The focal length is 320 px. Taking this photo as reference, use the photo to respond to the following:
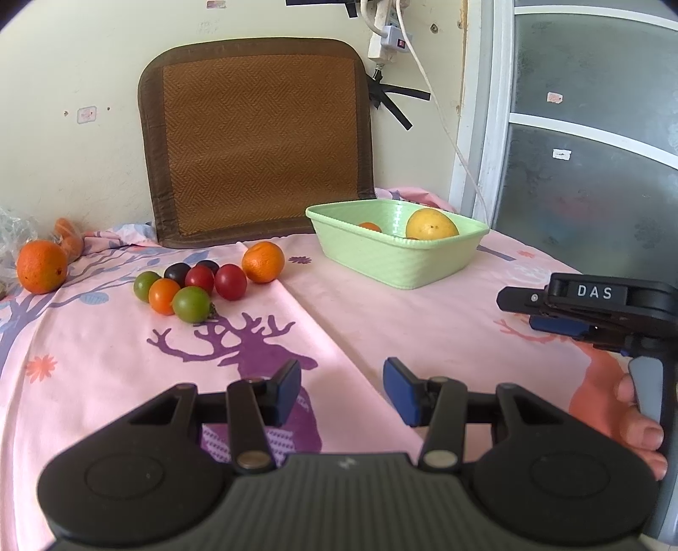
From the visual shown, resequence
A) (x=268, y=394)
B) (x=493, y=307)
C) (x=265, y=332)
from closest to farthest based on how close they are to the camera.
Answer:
(x=268, y=394) < (x=265, y=332) < (x=493, y=307)

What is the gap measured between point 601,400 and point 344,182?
50.8cm

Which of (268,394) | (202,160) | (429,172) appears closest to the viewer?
(268,394)

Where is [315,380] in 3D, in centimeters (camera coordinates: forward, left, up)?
(18.2, 1.9, -5.3)

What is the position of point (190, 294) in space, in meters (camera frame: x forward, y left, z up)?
(0.212, 0.115, -0.002)

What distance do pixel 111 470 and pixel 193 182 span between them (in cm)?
47.3

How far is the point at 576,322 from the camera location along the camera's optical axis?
7.78 inches

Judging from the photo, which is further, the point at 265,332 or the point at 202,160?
the point at 202,160

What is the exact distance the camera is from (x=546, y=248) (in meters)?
0.554

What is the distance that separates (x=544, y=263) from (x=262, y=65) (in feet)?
1.751

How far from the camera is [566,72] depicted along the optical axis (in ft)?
1.261

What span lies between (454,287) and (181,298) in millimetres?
253

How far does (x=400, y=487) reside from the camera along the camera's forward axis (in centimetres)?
5.1

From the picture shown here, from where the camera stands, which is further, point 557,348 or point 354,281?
point 354,281

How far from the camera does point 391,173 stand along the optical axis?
2.027 ft

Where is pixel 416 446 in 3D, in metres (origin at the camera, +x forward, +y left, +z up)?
(0.143, -0.035, -0.078)

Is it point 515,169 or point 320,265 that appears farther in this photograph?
point 515,169

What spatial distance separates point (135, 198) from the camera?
400 millimetres

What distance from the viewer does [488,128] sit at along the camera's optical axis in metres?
0.604

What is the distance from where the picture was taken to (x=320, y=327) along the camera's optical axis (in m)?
0.216

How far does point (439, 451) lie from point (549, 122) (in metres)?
0.661

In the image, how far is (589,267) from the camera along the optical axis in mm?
472

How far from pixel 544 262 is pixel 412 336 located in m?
0.329
